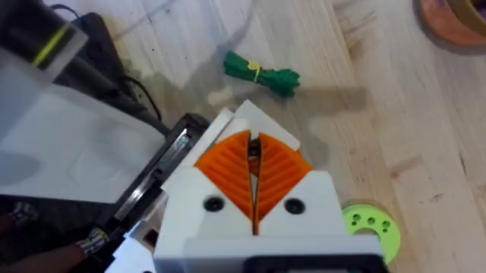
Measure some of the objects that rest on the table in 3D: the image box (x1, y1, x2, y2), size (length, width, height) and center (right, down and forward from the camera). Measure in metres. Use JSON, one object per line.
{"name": "green cloth bundle", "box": [223, 51, 300, 97], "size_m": [0.097, 0.033, 0.021], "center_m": [0.023, -0.081, 0.357]}

